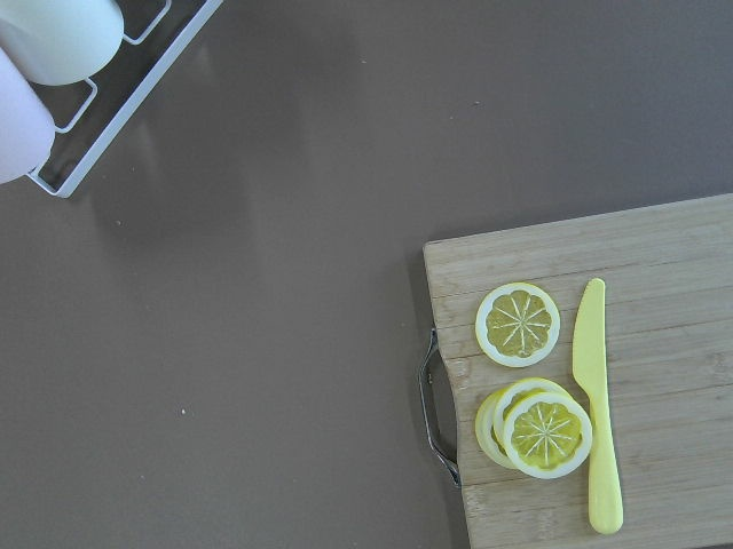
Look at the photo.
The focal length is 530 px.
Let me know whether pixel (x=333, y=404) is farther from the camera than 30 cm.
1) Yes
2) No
1)

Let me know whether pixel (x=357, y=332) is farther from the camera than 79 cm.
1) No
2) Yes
1)

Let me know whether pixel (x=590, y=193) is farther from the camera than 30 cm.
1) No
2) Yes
2)

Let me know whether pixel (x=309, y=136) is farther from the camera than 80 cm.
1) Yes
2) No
2)

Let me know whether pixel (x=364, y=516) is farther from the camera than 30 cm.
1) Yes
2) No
1)

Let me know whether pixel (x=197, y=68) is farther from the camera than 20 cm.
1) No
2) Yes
2)

